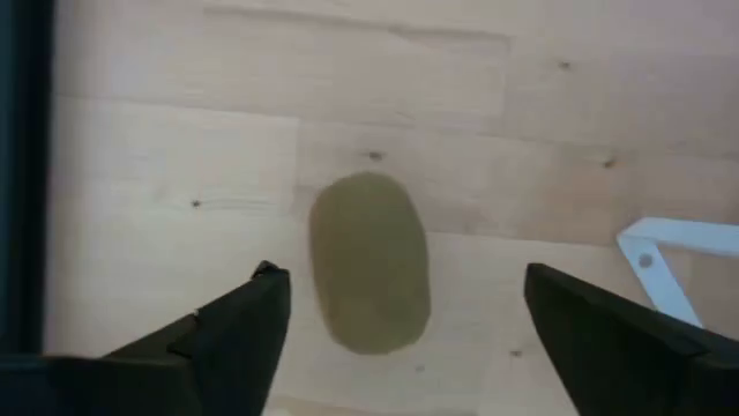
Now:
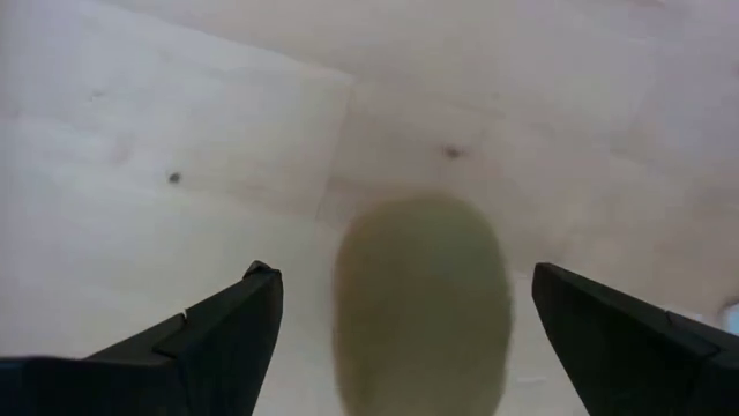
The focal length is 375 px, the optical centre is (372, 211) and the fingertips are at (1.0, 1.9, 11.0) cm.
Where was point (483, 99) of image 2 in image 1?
[388, 117]
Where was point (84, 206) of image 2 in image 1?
[139, 232]
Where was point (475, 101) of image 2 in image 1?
[382, 119]
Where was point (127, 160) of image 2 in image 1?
[163, 196]
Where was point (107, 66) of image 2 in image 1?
[145, 139]
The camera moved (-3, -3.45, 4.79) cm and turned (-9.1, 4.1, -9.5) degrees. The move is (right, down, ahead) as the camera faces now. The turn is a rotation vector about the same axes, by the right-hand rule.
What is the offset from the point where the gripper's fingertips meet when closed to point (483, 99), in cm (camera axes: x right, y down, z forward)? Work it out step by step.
In image 1: (388, 117)
Lens distortion: small
Without the rotation = (388, 117) rotated by (9.1, -4.1, 9.5) degrees = (383, 53)
Shift in x = 383 - 483 = -100 px
Pixels from centre = 383 - 372 = 11 px
Depth = (focal length * move right - pixels from centre * move ahead) / shift = (375 * (-3) - 11 * 4.79) / (-100) = (-1125 - 52.69) / (-100) = -1177.69 / (-100) = 11.8 cm
Right of the camera = (x - centre x) * depth / focal length = (483 - 372) * 11.8 / 375 = 3.5 cm
Down from the camera = (y - centre y) * depth / focal length = (99 - 211) * 11.8 / 375 = -3.5 cm
Offset = (right, down, depth) - fingertips = (3.5, -3.5, 11.8) - (1.0, 1.9, 11.0) = (2.5, -5.4, 0.8) cm
Between the fingers? no
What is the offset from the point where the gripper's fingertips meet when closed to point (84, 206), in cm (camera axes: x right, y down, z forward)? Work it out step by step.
In image 1: (139, 232)
Lens distortion: small
Without the rotation = (139, 232) rotated by (9.1, -4.1, 9.5) degrees = (102, 128)
Shift in y = 128 - 206 = -78 px
Pixels from centre = 128 - 211 = -83 px
Depth = (focal length * move down - pixels from centre * move ahead) / shift = (375 * (-3.45) - (-83) * 4.79) / (-78) = (-1293.75 - (-397.57)) / (-78) = -896.18 / (-78) = 11.5 cm
Right of the camera ~ -9.0 cm
Down from the camera ~ -0.2 cm
Offset = (right, down, depth) - fingertips = (-9.0, -0.2, 11.5) - (1.0, 1.9, 11.0) = (-10.0, -2.1, 0.5) cm
Between the fingers? no
